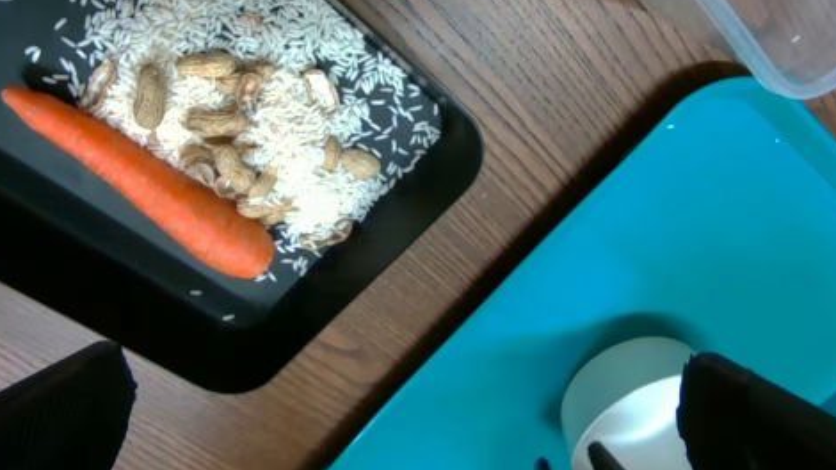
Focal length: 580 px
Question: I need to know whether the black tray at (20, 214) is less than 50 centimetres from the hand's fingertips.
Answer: Yes

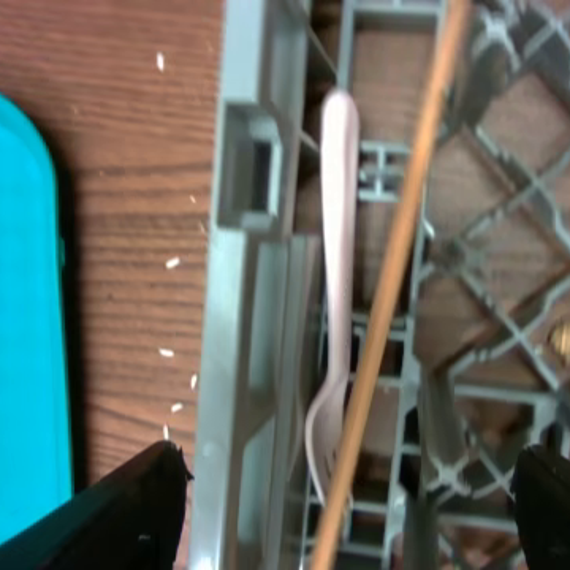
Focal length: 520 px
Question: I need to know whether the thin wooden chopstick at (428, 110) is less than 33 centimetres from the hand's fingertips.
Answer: Yes

